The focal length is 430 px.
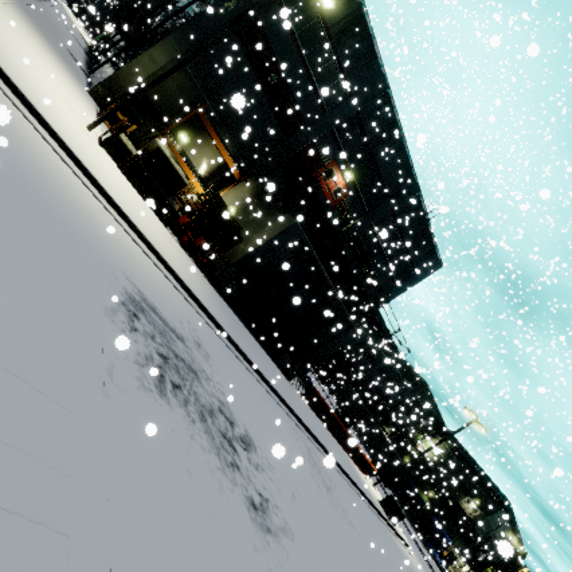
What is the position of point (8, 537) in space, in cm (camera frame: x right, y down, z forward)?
(-208, 188, 311)

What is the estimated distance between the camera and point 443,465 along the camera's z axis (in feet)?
270

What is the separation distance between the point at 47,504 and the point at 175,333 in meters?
6.88

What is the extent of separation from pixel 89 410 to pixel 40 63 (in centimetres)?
1402

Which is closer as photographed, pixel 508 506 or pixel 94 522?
pixel 94 522

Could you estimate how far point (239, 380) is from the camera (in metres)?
14.1

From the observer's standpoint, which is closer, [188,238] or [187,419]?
[187,419]

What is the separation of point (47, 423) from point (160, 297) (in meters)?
7.13

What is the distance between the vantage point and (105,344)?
6526 mm

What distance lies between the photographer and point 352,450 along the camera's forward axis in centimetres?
3159

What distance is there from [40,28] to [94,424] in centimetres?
2155

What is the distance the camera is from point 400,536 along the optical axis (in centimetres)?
3139

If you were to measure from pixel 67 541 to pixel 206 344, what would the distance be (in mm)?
9232

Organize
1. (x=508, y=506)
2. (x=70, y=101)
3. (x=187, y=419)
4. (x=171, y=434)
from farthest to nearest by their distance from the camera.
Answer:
(x=508, y=506), (x=70, y=101), (x=187, y=419), (x=171, y=434)

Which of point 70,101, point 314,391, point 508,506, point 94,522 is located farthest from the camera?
point 508,506

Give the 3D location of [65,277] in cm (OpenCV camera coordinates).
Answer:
(-353, -15, 662)

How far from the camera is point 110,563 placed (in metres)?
3.92

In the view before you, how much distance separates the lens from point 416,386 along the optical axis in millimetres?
77032

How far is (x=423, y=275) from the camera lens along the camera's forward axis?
36.4m

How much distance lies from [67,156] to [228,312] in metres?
10.3

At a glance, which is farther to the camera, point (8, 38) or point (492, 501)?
point (492, 501)

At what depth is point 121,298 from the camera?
8405 millimetres

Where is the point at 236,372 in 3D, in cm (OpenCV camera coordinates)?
(-170, 291, 1449)
